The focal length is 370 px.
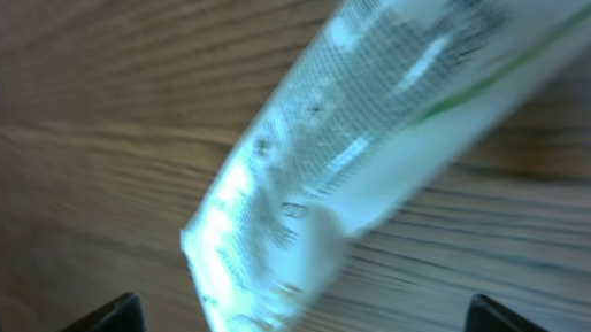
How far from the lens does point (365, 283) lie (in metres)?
0.155

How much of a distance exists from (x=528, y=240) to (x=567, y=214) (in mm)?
14

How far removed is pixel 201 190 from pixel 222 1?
86 millimetres

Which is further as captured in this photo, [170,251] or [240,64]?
[170,251]

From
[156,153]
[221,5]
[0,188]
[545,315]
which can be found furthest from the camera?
[0,188]

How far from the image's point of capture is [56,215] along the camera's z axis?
0.257 metres

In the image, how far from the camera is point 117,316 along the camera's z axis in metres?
0.082

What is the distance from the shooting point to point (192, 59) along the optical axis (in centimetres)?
16.5

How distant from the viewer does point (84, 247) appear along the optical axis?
0.252 meters

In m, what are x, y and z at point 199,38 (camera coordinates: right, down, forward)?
(-0.041, -0.054, 0.160)

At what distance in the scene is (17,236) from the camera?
0.968 ft

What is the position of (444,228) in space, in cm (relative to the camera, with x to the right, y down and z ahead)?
(5.4, 2.2, 13.3)

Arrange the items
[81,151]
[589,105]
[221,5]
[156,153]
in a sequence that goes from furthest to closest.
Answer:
[81,151] → [156,153] → [221,5] → [589,105]

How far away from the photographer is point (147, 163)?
19.8 cm

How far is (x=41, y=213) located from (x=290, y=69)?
0.227 meters

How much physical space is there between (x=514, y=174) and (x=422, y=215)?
1.32 inches

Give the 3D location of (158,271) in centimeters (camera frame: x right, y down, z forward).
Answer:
(-8.2, 6.3, 22.1)

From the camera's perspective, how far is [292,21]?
0.138m

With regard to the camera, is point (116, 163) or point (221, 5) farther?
point (116, 163)

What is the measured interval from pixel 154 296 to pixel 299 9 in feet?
0.620

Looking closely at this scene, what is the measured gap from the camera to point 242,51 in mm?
152

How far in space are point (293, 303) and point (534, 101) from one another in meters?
0.102
